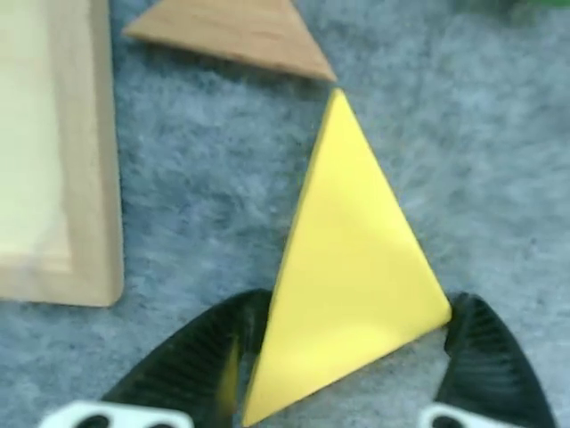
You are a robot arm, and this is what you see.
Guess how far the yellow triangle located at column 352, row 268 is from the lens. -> 4.0 inches.
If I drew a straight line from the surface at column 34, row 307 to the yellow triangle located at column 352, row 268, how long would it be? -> 3.7 inches.
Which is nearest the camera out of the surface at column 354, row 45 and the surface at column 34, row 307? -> The surface at column 354, row 45.
